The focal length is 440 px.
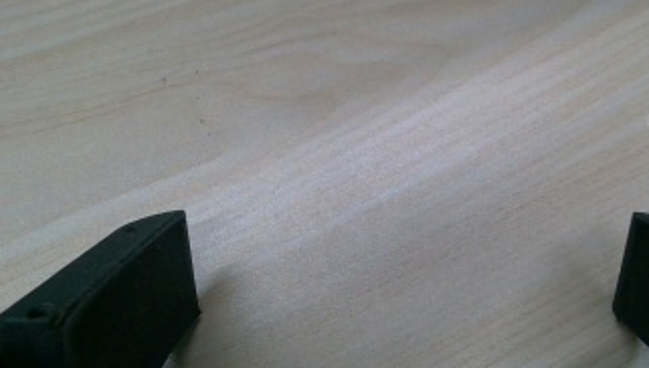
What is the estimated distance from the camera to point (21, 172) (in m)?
0.12

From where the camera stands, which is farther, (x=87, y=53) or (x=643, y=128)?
(x=87, y=53)

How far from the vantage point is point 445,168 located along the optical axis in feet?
0.37

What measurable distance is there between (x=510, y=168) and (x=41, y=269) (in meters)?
0.12

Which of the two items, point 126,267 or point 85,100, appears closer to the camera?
point 126,267

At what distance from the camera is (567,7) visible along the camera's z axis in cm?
13.8

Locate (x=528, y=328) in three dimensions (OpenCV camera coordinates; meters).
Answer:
(0.046, 0.033, 0.093)

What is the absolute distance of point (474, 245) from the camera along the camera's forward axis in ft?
0.34

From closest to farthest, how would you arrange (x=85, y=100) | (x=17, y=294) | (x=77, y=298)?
1. (x=77, y=298)
2. (x=17, y=294)
3. (x=85, y=100)

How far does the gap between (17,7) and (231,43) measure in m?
0.07

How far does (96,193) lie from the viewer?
12.0cm

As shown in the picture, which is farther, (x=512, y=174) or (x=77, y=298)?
(x=512, y=174)

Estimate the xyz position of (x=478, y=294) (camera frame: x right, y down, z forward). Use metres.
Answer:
(0.036, 0.026, 0.098)

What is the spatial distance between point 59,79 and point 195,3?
48 mm

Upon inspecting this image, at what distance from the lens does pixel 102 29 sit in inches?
5.85

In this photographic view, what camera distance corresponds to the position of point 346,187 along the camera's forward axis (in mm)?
114

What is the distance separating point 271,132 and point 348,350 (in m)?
0.06

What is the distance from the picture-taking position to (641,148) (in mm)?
112

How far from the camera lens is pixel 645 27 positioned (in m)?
0.13

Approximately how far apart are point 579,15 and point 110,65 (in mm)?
148

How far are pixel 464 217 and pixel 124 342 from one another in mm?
78

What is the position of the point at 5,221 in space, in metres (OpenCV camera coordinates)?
(-0.081, 0.010, 0.118)

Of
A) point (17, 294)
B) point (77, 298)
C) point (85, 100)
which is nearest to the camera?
point (77, 298)
